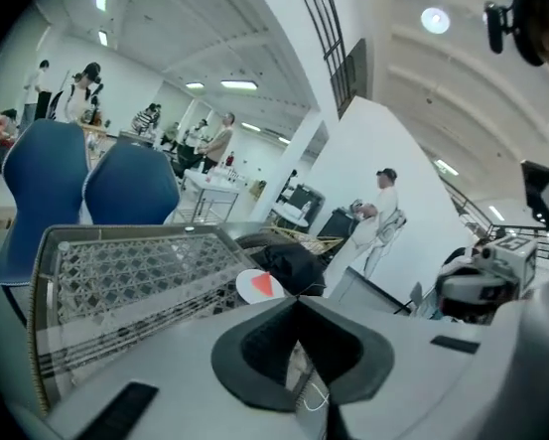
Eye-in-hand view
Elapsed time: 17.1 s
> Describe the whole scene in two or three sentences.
A wide-angle view shows a bright indoor hall with white walls, ceiling lights and several people standing in the background. Two blue chairs stand behind a basket-like tray with a lattice pattern, and a white disc with a red patch lies near a dark item. Dark gripper jaws are at the bottom of the view, and a person in light clothing and a dark cap stands on the right.
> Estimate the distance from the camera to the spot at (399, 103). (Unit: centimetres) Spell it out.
Three hundred seventy-seven centimetres
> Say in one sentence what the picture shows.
A gripper's camera looks over a patterned tray and a white and red round object in a large white room with blue chairs and people.
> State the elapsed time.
The elapsed time is 17.1 s.
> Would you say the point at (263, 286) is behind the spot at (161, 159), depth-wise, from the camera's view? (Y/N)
N
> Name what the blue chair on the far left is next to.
Another blue chair
